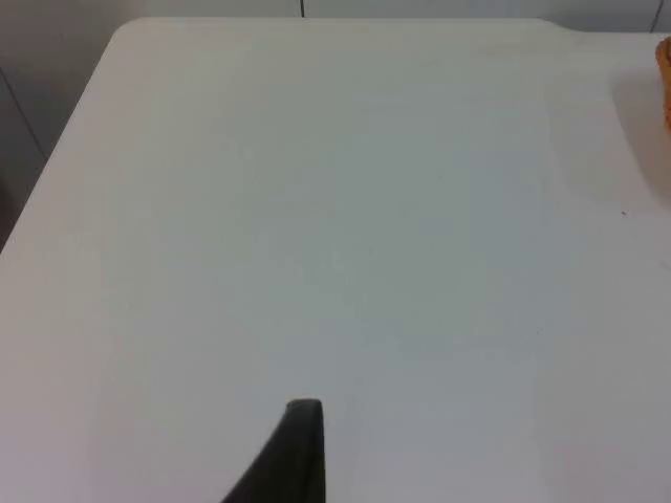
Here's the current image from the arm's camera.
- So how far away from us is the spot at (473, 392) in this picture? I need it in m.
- 0.433 meters
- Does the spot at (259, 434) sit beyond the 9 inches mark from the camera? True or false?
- true
